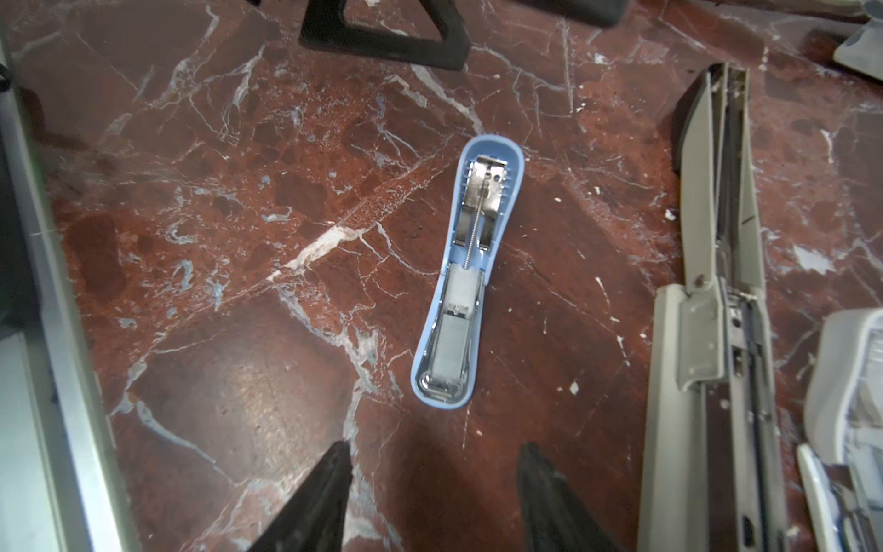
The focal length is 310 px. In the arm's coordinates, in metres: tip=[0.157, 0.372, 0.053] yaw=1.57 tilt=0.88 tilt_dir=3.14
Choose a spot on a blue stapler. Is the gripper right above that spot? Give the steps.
Blue stapler: pixel (492, 159)
Spot straight below the gripper: (426, 447)
Offset right in the image ≈ 0.028 m
Offset up in the image ≈ 0.107 m
Image right, in the arm's axes = (cos(yaw), sin(yaw)) = (cos(1.57), sin(1.57)) = (0.001, 1.000)
Image up, in the arm's axes = (-sin(yaw), cos(yaw)) = (-1.000, 0.001)
Move = offset right × image right + offset up × image up = 0.028 × (0.001, 1.000) + 0.107 × (-1.000, 0.001) = (-0.107, 0.028) m
New position = tip + move = (0.157, 0.372) + (-0.107, 0.028) = (0.050, 0.400) m
Distance to move = √((-0.107)² + 0.028²) = 0.111 m
Lined up (within 0.02 m)? 0.111 ≥ 0.02, so no
